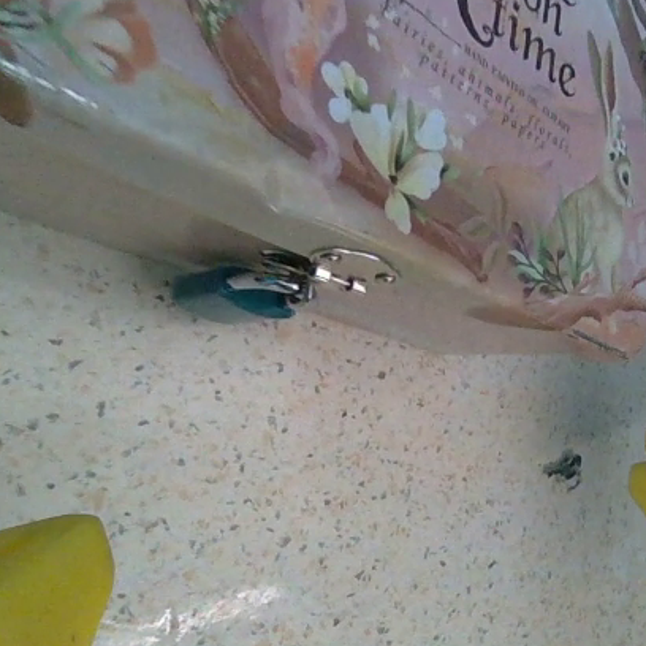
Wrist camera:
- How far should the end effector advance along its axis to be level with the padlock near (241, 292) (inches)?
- ~2.9 inches
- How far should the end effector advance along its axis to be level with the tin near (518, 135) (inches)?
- ~4.0 inches
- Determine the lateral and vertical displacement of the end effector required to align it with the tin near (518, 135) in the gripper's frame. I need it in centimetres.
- 3.1 centimetres right and 4.3 centimetres up
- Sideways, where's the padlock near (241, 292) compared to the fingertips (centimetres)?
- 4.0 centimetres left
